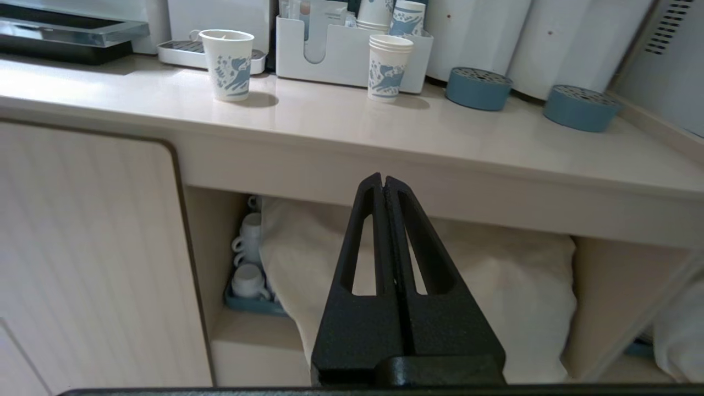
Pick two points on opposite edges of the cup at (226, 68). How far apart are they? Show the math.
Actual size ≈ 10.8 cm
Opposite edges: (226, 29), (226, 100)
Size in the image = 100 − 29 = 71 px
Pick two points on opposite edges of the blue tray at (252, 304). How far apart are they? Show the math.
Actual size ≈ 13.8 cm
Opposite edges: (224, 294), (282, 316)
Size in the image = √((282 − 224)² + (316 − 294)²) = 62 px
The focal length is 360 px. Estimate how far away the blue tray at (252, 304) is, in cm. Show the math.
Distance from the camera = focal length × actual size / size in the image = 360 × 13.8 / 62 = 80.1 cm
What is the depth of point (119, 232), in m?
0.573
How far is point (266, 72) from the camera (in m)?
0.693
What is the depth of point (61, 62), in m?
0.595
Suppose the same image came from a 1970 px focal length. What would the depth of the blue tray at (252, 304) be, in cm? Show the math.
Distance from the camera = focal length × actual size / size in the image = 1970 × 13.8 / 62 = 438.5 cm
